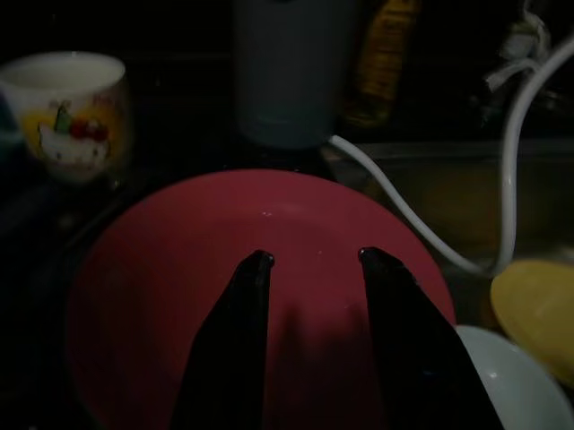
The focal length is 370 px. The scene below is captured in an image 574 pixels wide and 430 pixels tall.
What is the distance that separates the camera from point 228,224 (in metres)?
0.277

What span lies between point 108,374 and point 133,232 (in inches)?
3.64

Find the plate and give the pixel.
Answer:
[274, 296]

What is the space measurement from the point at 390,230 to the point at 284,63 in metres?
0.176

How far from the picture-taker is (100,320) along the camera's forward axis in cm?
19.4

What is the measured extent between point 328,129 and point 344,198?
137 millimetres

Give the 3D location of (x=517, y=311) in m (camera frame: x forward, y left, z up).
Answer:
(0.499, -0.314, -0.137)

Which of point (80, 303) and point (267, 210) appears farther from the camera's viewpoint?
point (267, 210)

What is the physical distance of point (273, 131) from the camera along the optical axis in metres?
0.369

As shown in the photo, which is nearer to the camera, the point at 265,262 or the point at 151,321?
the point at 265,262

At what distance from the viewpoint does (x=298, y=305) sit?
0.758 ft

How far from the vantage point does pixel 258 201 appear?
29.0cm

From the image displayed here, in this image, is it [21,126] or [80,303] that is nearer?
[80,303]

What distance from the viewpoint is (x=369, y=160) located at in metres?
0.419

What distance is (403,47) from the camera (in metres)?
0.394

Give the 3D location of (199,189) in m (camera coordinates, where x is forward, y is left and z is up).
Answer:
(0.277, 0.067, 0.017)

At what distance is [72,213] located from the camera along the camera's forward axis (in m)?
0.261

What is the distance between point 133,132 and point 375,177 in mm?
258
